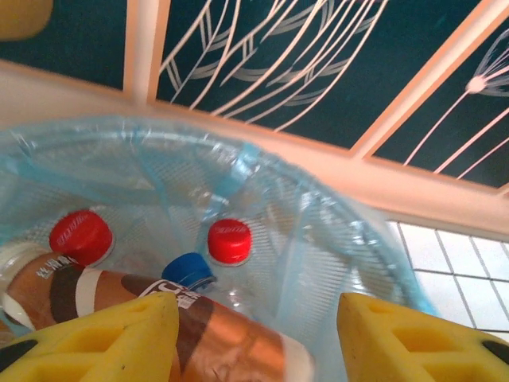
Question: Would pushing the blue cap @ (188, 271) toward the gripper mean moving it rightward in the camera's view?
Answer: yes

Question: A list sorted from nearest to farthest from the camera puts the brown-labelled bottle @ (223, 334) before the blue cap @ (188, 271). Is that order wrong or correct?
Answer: correct

